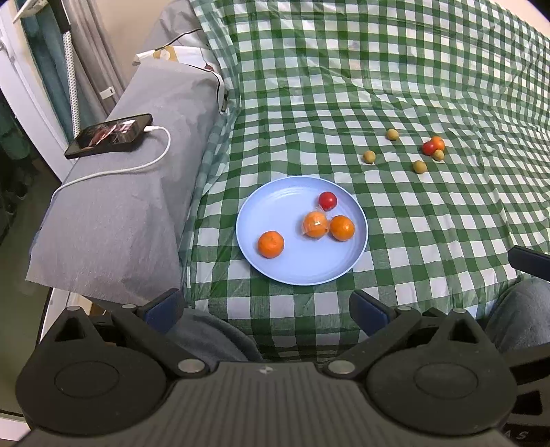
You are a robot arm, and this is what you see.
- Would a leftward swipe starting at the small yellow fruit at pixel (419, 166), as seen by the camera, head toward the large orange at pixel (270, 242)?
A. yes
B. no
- A. yes
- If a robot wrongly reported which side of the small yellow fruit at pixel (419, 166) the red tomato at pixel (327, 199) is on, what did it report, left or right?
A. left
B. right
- B. right
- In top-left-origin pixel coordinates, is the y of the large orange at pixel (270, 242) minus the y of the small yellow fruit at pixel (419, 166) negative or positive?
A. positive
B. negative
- A. positive
